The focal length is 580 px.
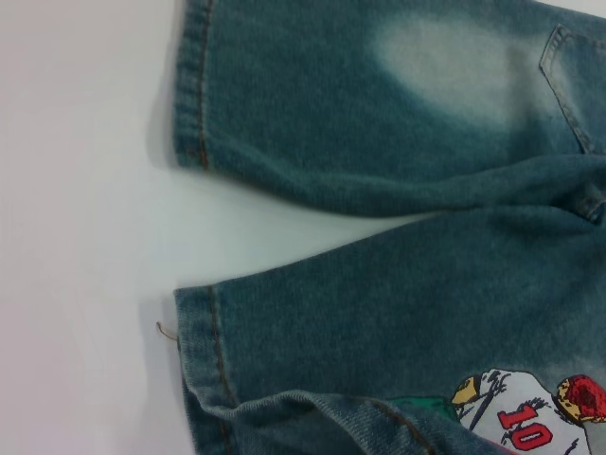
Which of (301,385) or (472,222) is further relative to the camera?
(472,222)

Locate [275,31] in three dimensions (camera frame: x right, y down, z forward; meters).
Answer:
(-0.013, -0.121, 0.354)

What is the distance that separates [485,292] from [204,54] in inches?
7.92

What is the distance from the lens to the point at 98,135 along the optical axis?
0.280 m

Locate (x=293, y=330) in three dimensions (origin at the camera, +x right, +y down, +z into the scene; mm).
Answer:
(-2, 46, 263)

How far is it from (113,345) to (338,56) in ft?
0.738

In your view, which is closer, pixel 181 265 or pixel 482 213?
pixel 181 265

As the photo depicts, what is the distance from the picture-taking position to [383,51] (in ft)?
1.243

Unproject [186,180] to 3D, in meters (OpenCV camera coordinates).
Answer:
(-0.054, -0.024, 0.283)

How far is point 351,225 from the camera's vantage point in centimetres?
30.2

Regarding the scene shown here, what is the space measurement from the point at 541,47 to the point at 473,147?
0.135 meters

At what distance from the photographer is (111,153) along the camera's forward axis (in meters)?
0.278

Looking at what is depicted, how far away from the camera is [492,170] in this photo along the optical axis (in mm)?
349

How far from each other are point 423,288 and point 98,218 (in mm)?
162

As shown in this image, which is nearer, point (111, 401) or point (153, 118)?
point (111, 401)

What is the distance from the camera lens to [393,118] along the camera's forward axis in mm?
350

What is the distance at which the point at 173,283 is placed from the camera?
0.254 meters

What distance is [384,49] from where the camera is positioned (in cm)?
38.0

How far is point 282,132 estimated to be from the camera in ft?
1.040

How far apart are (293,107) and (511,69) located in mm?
181

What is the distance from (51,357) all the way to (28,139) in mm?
105
